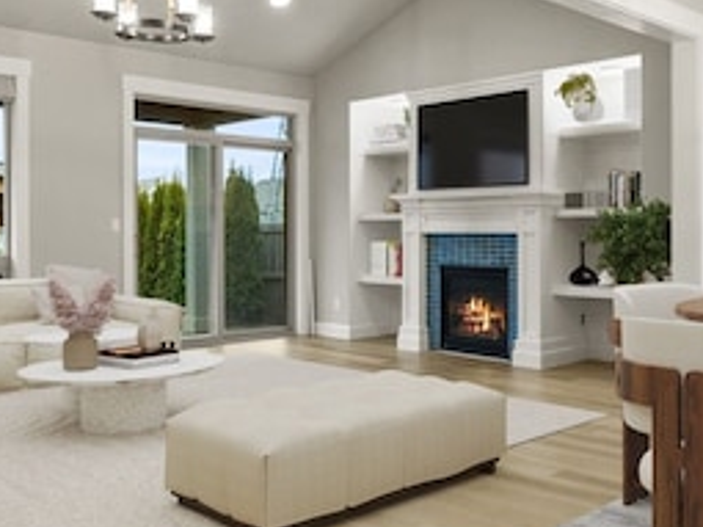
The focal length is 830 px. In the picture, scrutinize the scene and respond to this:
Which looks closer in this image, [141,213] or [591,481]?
[591,481]

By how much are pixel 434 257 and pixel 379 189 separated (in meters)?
1.27

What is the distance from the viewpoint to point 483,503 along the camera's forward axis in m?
3.30

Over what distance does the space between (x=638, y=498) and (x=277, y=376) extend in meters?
3.37

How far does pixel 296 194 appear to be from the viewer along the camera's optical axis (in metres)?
8.57

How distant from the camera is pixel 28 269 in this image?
22.7ft

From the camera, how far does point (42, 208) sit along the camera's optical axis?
7.02 meters

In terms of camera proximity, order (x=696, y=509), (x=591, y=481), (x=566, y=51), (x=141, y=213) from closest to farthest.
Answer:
(x=696, y=509) → (x=591, y=481) → (x=566, y=51) → (x=141, y=213)

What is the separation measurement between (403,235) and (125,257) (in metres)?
2.40

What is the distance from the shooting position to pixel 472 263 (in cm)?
702

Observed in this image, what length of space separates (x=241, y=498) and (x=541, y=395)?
9.10 ft

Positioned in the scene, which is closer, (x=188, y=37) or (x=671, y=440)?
(x=671, y=440)

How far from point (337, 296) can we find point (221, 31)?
107 inches

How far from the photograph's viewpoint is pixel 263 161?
27.8ft

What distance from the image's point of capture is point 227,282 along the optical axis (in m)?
8.27

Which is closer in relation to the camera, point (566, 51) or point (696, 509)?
point (696, 509)

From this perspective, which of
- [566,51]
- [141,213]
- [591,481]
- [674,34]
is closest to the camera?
[591,481]

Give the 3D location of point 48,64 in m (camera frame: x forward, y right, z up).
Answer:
(7.04, -2.38, 1.61)

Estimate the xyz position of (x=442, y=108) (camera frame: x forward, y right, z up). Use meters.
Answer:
(7.27, 0.83, 1.37)

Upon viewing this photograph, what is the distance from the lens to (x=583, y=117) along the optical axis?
252 inches

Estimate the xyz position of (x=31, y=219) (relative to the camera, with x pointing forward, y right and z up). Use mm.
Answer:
(6953, -2453, 363)

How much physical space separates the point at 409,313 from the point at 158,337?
312cm

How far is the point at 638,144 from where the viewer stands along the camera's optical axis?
6.40 m
